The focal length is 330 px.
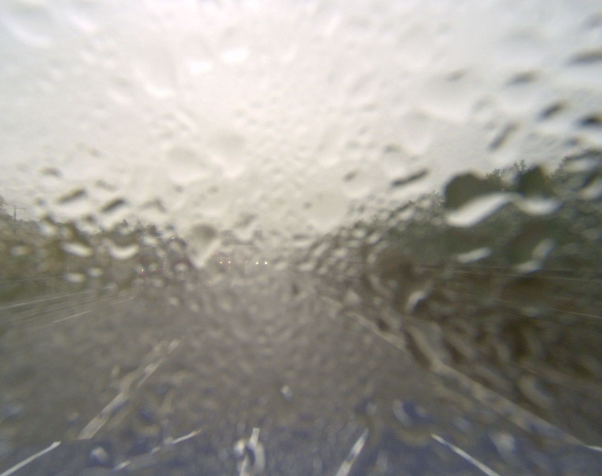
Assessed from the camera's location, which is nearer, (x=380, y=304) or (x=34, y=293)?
(x=380, y=304)

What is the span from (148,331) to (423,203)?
2627 inches

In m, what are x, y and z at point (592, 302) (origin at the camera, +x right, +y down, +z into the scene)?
(3.57, 0.84, 4.66)

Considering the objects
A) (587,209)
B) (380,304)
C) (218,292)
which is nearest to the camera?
(218,292)

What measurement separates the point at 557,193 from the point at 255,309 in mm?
39723

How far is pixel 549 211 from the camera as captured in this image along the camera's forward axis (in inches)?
1468

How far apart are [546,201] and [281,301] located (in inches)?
1468

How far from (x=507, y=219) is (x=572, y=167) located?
7614mm

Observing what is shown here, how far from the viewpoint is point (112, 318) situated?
29.0 ft

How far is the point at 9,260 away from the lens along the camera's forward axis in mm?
19655

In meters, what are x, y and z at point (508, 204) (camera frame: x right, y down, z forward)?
(25.54, -3.93, 46.67)

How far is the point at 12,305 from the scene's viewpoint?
11.9 m

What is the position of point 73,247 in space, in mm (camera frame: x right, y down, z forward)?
(-23148, 935, 30790)

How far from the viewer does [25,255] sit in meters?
20.8

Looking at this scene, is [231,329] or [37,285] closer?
[231,329]

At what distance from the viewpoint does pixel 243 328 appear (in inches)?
283

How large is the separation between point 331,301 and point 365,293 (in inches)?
97.9

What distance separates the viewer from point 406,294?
30.9 feet

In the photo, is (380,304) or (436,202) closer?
(380,304)

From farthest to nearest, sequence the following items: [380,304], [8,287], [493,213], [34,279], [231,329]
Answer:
[493,213] → [34,279] → [8,287] → [380,304] → [231,329]

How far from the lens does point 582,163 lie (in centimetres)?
3328

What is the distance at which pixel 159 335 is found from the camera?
6.90 metres

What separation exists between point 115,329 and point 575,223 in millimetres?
40593
